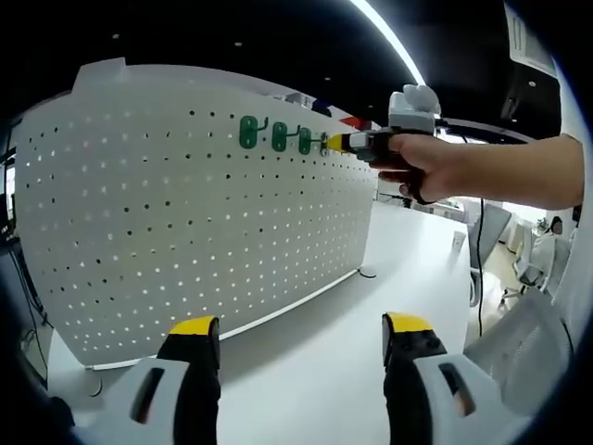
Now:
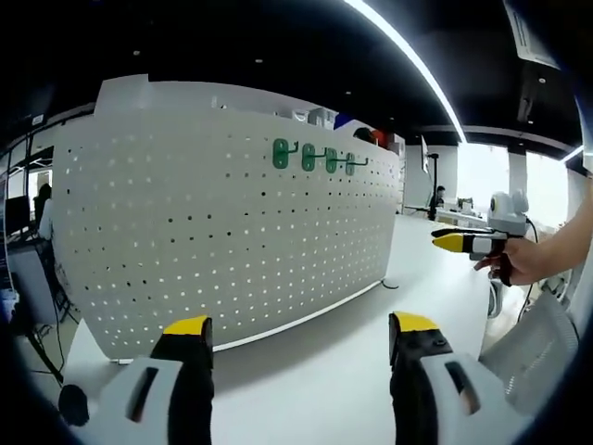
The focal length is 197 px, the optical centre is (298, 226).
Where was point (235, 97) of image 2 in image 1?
[212, 81]
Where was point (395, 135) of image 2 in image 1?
[372, 123]
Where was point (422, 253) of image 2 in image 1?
[398, 241]
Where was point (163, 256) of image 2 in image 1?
[122, 249]
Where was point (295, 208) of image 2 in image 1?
[264, 192]
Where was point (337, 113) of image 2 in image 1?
[315, 99]
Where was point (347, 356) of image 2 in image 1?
[325, 351]
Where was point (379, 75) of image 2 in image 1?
[361, 63]
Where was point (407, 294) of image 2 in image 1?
[384, 283]
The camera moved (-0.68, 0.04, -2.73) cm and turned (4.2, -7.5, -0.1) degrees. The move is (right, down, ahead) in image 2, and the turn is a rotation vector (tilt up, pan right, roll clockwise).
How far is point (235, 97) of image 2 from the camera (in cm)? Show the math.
Same point in image 1: (212, 81)
Lens distortion: too large to triangulate
Depth by eye ≈ 227.7 cm
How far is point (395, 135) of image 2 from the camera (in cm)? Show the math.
Same point in image 1: (372, 123)
Lens distortion: too large to triangulate
Depth by eye ≈ 399.9 cm
